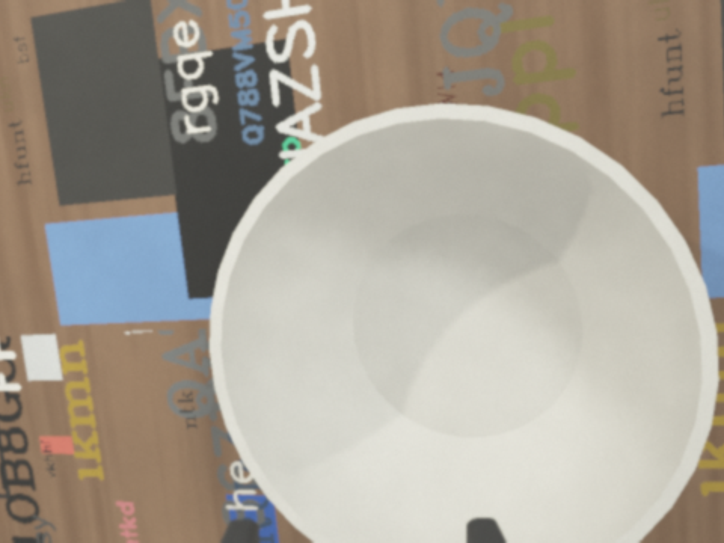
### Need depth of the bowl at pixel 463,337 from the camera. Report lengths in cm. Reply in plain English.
Somewhere near 20.8 centimeters.

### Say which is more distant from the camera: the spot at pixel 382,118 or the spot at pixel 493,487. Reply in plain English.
The spot at pixel 493,487 is further away.

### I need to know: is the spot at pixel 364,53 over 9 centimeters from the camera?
yes

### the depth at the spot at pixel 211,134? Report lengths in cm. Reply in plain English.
It's about 22.1 centimeters away.

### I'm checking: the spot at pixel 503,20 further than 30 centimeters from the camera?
no

